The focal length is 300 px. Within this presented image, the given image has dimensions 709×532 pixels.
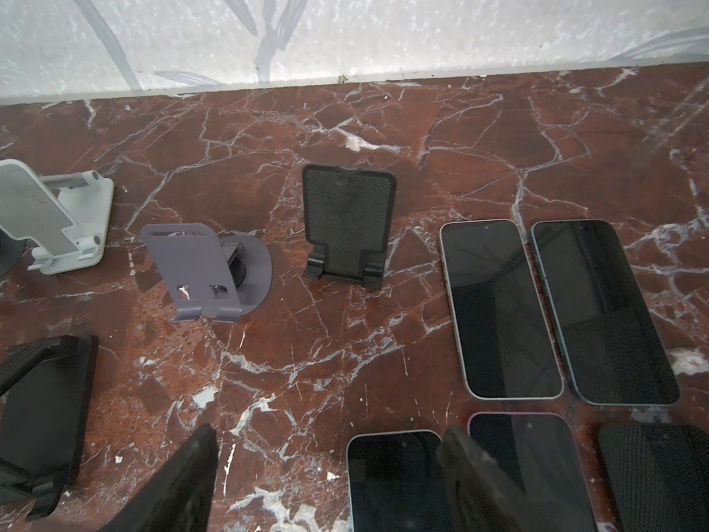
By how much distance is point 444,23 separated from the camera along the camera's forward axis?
1.274 ft

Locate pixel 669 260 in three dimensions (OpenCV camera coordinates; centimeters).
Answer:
(27.4, -0.5, 29.4)

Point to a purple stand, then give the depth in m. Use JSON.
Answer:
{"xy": [196, 271], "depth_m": 0.222}

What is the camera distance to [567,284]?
0.27m

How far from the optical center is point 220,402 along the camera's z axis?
0.24 m

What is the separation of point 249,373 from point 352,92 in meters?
0.34

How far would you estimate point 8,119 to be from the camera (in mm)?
390

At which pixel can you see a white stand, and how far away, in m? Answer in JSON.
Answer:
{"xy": [31, 212], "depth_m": 0.248}

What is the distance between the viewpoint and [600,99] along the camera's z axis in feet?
1.24

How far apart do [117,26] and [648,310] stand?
2.122ft

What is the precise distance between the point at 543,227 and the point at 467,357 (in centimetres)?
14.0

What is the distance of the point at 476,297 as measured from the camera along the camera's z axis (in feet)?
0.89

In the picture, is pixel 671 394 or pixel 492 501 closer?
pixel 492 501

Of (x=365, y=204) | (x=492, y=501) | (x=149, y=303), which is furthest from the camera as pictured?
(x=149, y=303)

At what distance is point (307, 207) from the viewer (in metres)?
0.23

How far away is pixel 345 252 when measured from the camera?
252 mm

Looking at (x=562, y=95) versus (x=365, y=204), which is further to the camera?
(x=562, y=95)

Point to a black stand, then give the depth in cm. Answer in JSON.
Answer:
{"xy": [348, 221], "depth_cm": 23.3}

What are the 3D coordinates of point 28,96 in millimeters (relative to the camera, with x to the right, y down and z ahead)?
(-529, -258, 436)

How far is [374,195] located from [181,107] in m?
0.34
